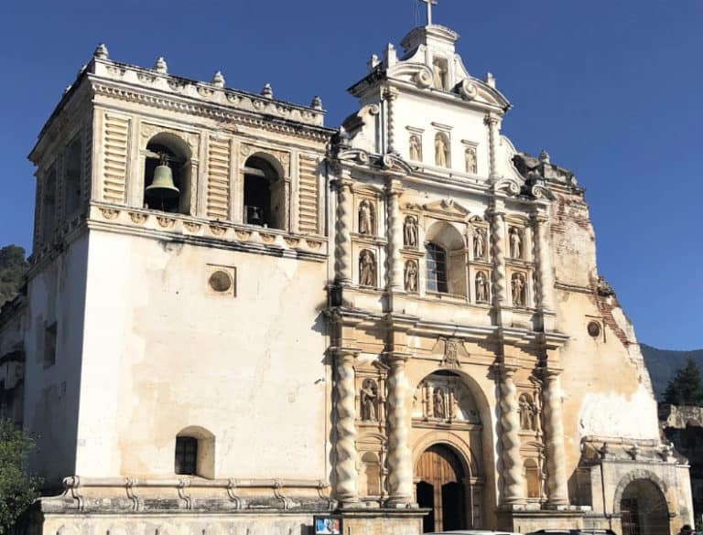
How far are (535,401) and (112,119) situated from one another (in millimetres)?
13185

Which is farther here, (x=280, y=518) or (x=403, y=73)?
(x=403, y=73)

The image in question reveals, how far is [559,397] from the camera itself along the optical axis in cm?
2648

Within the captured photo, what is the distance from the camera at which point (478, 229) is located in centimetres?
2666

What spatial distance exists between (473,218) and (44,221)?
11.3 m

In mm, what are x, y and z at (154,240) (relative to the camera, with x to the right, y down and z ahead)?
(-4347, -585, 21531)

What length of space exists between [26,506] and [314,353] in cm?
719

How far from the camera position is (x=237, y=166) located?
23094 millimetres

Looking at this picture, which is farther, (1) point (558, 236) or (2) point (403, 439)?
(1) point (558, 236)

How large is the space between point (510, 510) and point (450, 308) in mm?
5336

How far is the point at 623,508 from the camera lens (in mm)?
27531

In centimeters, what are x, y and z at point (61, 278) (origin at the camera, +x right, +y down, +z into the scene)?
(-667, 25, 2250)

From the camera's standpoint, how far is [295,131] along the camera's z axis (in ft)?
78.6

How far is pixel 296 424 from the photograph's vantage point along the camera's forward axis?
22.3 metres

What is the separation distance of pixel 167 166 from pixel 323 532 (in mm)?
9053

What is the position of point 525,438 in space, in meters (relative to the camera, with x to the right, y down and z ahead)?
(4.61, 4.53, 25.84)

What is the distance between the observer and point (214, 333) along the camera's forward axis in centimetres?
2167

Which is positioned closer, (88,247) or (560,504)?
(88,247)

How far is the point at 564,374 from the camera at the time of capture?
27250mm

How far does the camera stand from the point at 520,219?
90.4 ft

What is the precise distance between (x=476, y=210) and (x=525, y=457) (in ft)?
22.2
